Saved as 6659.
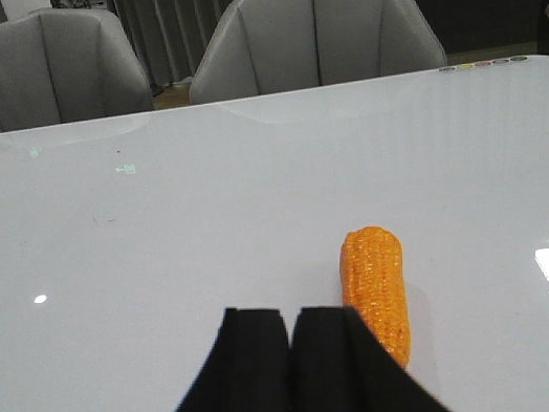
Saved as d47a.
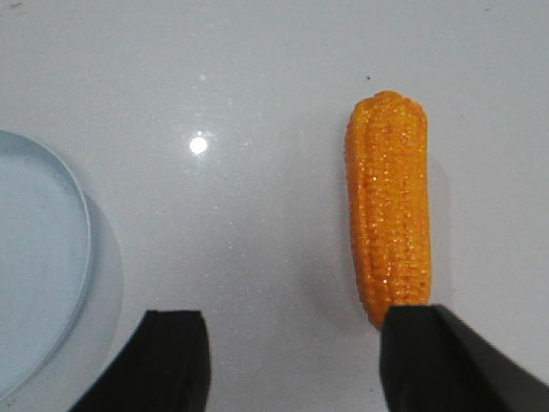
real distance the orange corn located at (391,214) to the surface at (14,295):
22.7 cm.
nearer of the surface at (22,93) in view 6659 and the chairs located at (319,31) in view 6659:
The chairs located at (319,31) in view 6659.
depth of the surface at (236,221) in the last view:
31.4 cm.
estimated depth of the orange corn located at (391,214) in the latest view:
26.2 cm.
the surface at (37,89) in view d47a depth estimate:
37.2 cm.
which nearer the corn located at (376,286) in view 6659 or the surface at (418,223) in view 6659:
The corn located at (376,286) in view 6659.
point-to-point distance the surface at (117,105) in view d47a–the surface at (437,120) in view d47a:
21.3 cm.
